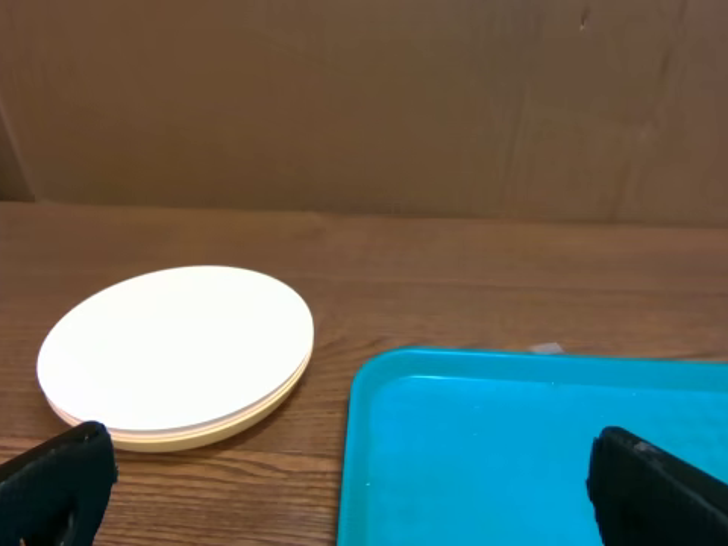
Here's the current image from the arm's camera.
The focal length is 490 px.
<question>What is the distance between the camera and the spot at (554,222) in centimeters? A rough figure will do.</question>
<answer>62</answer>
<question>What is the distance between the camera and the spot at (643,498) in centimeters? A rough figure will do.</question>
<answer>8</answer>
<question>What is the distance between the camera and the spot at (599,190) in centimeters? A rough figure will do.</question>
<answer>60</answer>
